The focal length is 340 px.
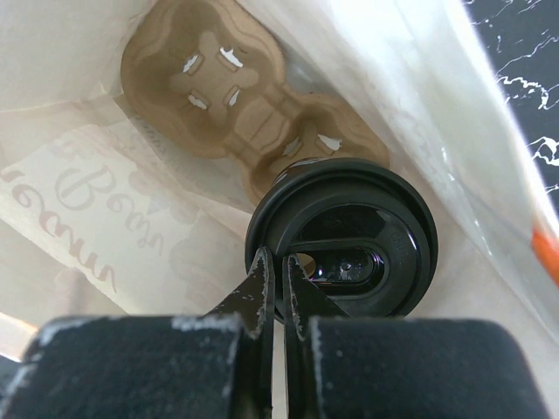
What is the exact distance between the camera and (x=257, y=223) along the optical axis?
0.149 meters

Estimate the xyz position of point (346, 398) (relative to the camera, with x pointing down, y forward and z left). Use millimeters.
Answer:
(18, 32, -6)

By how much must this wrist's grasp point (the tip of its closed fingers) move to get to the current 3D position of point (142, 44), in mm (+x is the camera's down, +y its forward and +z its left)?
(-136, 85, 95)

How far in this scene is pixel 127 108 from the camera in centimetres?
25.4

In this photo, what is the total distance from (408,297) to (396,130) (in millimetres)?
139

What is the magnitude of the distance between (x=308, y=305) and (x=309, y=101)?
0.701 ft

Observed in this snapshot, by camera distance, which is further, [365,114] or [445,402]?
[365,114]

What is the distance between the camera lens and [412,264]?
147 millimetres

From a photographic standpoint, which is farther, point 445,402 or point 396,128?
point 396,128

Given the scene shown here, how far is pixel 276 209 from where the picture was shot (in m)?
0.149

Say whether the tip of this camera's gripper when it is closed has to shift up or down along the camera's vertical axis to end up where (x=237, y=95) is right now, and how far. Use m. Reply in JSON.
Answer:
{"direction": "up", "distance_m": 0.117}

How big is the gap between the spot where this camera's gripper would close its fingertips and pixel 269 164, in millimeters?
148

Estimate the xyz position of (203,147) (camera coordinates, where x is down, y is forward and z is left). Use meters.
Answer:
(-0.055, 0.283, 0.066)

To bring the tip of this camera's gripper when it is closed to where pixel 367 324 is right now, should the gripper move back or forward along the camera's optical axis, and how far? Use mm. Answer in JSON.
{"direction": "back", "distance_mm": 115}

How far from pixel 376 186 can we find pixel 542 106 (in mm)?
261

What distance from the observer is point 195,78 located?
0.914 ft

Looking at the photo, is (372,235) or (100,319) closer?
(100,319)

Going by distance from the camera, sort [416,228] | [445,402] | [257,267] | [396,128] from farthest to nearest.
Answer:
[396,128]
[416,228]
[257,267]
[445,402]

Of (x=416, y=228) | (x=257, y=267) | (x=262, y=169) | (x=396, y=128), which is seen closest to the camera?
(x=257, y=267)

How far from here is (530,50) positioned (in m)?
0.287

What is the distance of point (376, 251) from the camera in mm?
144

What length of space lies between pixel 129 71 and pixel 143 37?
24 mm

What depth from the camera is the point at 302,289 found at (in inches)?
3.90

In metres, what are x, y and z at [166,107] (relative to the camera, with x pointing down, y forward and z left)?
(-0.085, 0.275, 0.094)

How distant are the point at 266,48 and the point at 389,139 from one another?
11.5cm

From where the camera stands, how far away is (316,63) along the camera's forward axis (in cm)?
24.7

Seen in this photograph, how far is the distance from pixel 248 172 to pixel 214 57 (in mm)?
95
